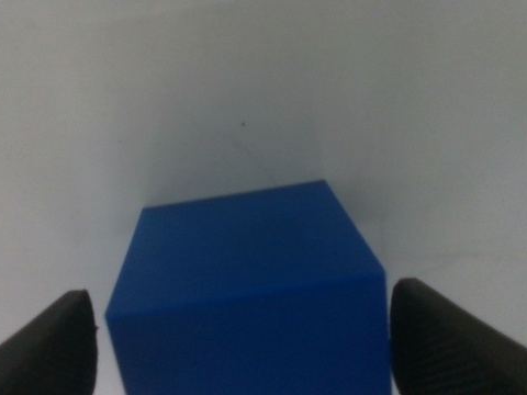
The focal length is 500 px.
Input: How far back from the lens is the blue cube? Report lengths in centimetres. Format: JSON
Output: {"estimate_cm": 9.2}
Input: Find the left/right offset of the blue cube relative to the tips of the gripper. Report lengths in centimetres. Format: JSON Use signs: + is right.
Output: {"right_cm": -0.2}
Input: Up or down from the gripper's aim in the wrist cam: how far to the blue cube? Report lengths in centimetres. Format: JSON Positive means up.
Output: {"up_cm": 2.2}
